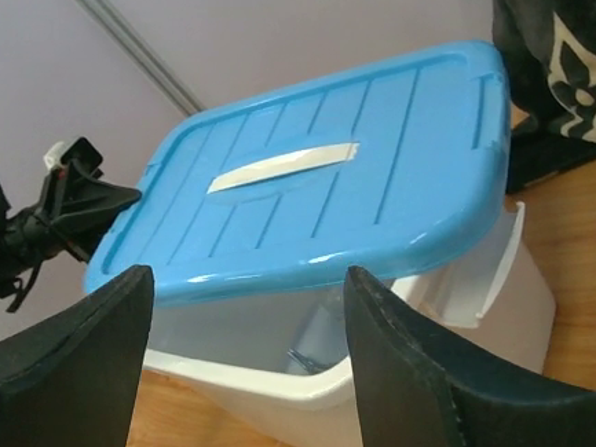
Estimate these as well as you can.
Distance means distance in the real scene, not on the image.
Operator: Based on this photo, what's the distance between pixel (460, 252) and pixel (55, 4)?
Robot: 83.7 cm.
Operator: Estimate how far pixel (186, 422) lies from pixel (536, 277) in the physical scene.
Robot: 43.6 cm.
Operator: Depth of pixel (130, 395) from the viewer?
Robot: 12.4 cm.
